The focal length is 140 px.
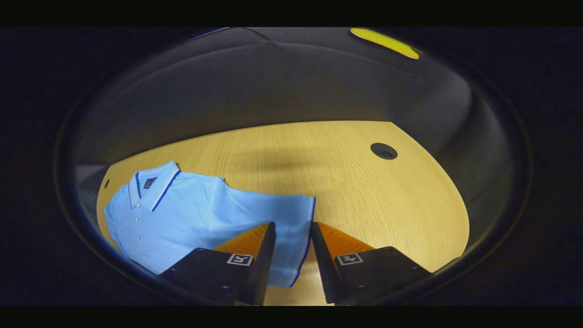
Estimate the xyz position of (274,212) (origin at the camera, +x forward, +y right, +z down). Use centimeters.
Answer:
(15.7, -2.1, 4.9)

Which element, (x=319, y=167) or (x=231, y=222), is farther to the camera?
(x=319, y=167)

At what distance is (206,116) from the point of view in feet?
0.77

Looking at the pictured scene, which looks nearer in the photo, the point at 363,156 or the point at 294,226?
the point at 294,226

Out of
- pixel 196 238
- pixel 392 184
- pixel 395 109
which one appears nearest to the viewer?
pixel 196 238

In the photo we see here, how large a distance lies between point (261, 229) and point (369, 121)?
0.40 metres

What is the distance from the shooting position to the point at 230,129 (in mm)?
289

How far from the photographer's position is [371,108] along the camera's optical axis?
0.921 feet

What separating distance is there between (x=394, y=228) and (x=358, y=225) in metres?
0.06

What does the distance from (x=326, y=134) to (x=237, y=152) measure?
179 mm

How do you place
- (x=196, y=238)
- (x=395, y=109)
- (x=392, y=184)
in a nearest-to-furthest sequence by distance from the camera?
(x=196, y=238) → (x=392, y=184) → (x=395, y=109)

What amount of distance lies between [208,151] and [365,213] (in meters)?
0.30

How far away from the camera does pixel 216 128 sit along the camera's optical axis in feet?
0.90

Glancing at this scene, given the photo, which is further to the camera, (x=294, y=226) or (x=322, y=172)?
(x=322, y=172)

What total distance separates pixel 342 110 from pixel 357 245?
0.32 meters

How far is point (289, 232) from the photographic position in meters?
0.14

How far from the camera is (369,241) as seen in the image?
12.3cm

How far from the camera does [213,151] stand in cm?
24.1

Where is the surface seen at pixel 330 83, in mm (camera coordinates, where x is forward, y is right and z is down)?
(212, 81, -216)

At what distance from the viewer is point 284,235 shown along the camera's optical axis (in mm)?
137

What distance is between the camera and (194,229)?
0.14 metres

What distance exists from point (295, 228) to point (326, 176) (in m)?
0.09

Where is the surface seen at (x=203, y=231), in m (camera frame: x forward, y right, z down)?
(0.136, -0.115, 0.084)
